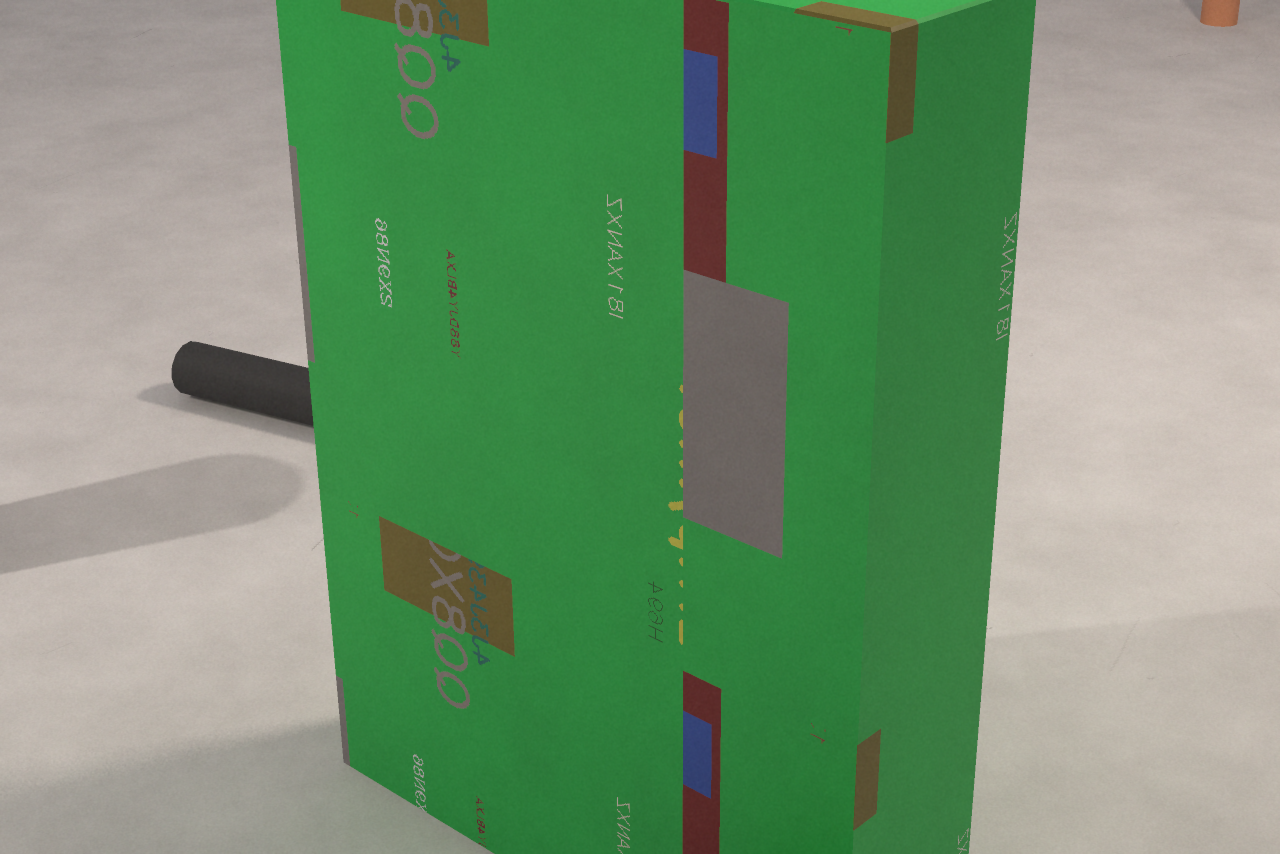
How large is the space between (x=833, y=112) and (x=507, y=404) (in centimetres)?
14.6

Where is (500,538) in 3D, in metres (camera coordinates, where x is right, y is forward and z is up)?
(-0.039, 0.550, -0.031)

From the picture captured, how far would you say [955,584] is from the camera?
49.2cm

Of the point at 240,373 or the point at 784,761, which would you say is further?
the point at 240,373

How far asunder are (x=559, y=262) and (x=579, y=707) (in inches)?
5.20

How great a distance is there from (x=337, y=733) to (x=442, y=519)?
0.134 m

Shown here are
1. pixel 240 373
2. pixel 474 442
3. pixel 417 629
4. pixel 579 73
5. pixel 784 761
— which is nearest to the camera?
pixel 579 73

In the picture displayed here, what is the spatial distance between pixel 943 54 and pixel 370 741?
1.043 feet

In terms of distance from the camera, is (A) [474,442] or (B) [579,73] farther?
(A) [474,442]

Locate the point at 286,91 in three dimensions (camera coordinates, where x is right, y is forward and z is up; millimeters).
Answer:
(-99, 550, 94)

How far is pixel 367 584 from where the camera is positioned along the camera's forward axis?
0.604 m

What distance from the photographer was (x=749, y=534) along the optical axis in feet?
1.575

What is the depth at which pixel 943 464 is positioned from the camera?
470 mm

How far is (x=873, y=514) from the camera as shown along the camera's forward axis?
0.452m

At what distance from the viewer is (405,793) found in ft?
2.061

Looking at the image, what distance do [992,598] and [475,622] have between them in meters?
0.249

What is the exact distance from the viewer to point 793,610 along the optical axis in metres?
0.478

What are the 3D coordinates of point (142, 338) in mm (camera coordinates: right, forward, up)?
(-247, 976, 44)

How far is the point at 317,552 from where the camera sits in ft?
2.553

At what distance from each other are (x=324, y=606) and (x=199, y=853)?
5.87 inches

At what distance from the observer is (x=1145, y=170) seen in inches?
47.25

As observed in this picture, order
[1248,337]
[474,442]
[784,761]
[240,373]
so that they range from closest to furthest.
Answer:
[784,761], [474,442], [240,373], [1248,337]

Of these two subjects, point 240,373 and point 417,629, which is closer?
point 417,629
